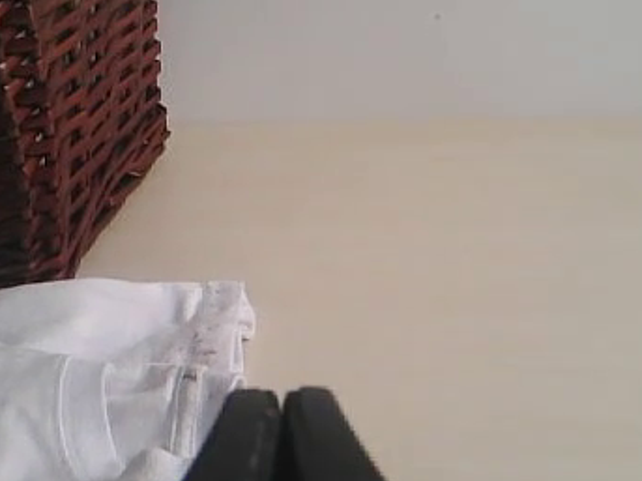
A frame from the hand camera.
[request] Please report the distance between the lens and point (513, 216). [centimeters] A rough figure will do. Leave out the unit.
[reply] 57
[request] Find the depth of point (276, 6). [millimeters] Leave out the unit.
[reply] 656
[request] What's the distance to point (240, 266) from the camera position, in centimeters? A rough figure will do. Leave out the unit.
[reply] 52
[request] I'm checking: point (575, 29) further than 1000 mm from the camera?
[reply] nope
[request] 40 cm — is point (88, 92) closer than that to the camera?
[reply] nope
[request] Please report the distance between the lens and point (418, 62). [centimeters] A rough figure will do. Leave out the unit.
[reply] 68
